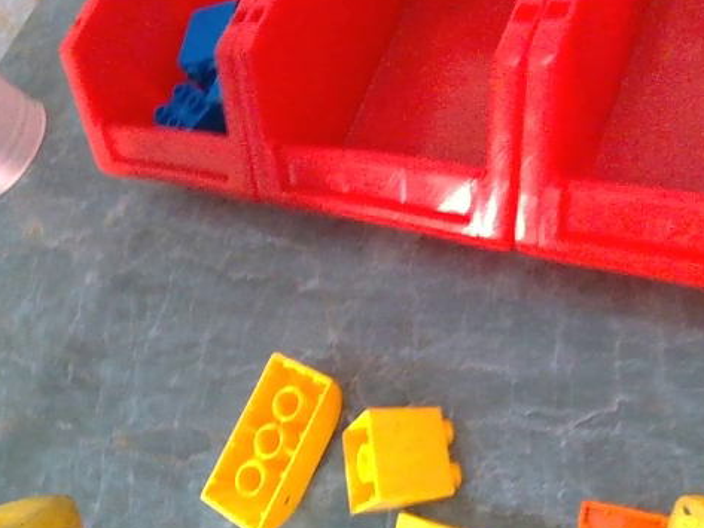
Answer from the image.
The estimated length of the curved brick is 6.5 centimetres.
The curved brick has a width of 3.7 centimetres.
